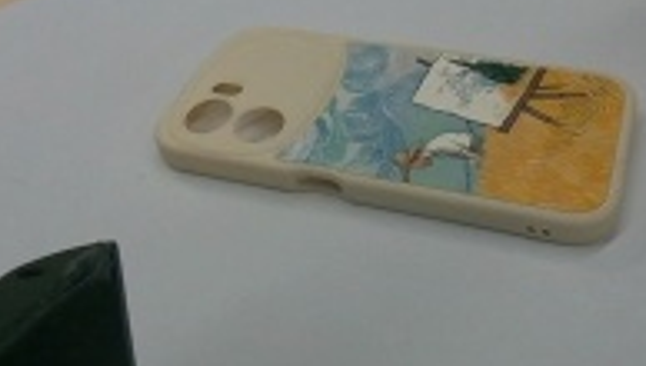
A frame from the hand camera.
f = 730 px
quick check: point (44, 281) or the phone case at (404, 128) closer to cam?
point (44, 281)
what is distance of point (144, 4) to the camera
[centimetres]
36.6
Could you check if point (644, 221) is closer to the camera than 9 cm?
No
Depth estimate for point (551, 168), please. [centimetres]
23.4
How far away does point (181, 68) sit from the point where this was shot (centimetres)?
32.3
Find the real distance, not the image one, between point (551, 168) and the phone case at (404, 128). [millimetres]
54
